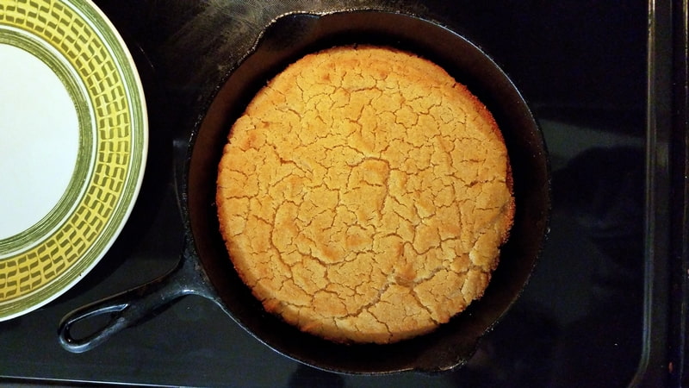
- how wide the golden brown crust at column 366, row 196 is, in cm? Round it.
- 23 centimetres
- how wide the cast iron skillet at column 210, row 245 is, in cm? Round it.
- 29 centimetres
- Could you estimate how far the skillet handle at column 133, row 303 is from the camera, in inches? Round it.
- 21 inches
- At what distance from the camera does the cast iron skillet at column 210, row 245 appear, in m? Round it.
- 0.55 metres
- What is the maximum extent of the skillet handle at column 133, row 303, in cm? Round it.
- 12 centimetres
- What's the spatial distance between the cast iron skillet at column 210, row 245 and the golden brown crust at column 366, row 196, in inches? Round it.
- 5 inches
